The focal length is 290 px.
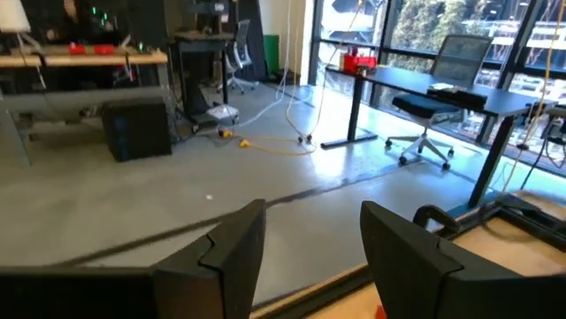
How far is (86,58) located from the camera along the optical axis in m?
2.124

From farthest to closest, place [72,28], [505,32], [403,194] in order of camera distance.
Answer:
[505,32] > [72,28] > [403,194]

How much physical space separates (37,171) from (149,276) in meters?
2.976

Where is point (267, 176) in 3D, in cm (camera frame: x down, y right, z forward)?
(12.0, -15.1, 239.5)

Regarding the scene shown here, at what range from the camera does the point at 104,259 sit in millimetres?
1520

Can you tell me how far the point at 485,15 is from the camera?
296.4 centimetres

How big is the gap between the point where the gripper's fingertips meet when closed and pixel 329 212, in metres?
1.937

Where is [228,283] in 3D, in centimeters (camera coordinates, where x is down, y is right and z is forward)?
(2.7, -1.3, 6.4)

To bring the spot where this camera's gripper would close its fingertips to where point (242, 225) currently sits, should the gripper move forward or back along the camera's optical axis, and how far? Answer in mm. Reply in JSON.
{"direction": "back", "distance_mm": 29}

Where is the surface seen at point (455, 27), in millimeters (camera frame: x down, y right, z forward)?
(-1537, 1937, 3223)

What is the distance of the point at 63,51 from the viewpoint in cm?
212.8

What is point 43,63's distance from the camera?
2027mm

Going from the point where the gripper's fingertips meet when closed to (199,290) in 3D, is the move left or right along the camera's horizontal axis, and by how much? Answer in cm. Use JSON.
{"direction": "left", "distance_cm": 2.5}

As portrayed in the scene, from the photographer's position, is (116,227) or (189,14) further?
(189,14)

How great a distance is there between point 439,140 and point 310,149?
4.864 ft

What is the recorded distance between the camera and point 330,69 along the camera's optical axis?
8.763 ft

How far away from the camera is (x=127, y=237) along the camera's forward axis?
1672 millimetres

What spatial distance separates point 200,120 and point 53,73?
1.299m

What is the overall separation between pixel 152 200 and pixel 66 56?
1.262 metres

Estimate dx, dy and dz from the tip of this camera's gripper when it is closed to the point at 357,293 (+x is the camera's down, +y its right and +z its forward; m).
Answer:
(0.167, 0.092, 0.295)

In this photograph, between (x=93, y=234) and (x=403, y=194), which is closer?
(x=93, y=234)

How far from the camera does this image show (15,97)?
6.790ft

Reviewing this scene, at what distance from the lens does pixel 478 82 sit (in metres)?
3.159

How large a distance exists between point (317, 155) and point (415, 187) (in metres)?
0.926

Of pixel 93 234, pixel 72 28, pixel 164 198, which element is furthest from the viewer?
pixel 72 28

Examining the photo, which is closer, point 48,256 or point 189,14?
point 48,256

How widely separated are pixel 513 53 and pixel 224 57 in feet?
9.814
